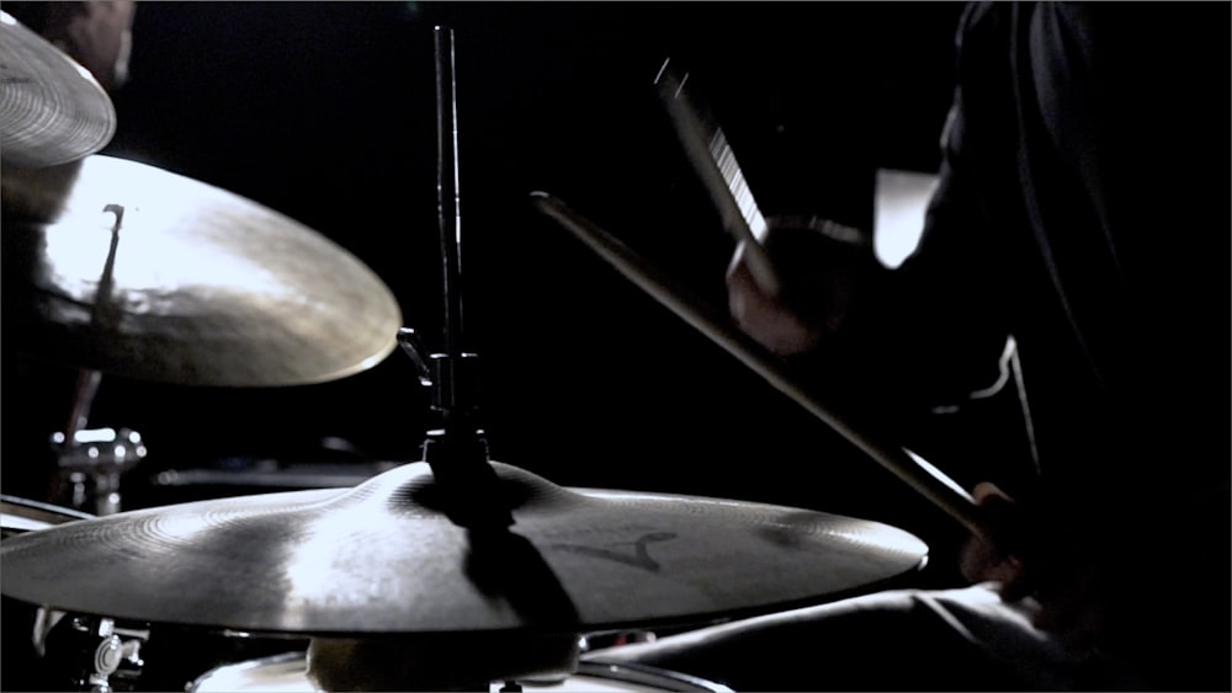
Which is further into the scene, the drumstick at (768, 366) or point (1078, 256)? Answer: point (1078, 256)
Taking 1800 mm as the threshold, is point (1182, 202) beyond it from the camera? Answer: no
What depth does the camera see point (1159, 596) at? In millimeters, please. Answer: 854 mm
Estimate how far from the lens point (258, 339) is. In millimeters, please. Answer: 972 mm
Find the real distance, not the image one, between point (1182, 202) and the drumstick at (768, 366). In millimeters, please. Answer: 331 mm
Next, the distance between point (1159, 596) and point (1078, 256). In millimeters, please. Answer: 276 mm
